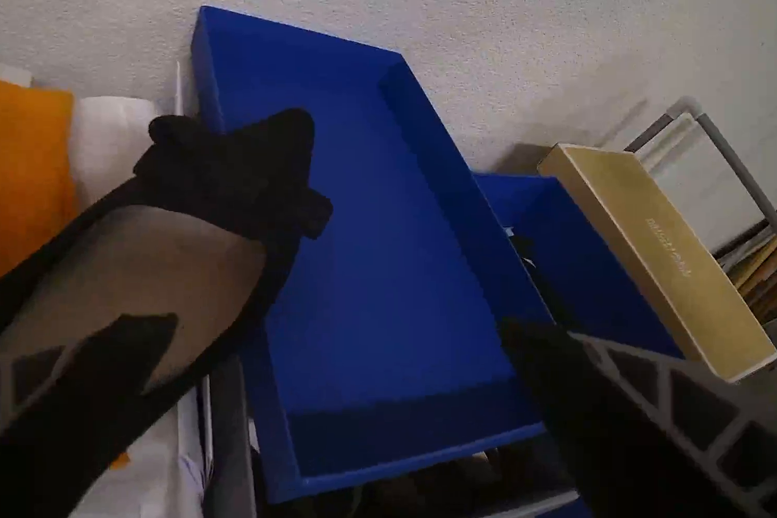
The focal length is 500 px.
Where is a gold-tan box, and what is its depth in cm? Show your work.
Position in the image: (663, 256)
Endpoints: (573, 146), (752, 371)
Size in the image = sqrt((752 - 573)^2 + (371 - 146)^2) = 288 px
Physical size ≈ 28.1 cm
Distance from the camera = focal length * physical size / size in the image = 500 * 28.1 / 288 = 48.8 cm
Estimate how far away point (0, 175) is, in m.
0.21
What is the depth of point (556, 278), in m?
0.52
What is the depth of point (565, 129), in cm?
61.6
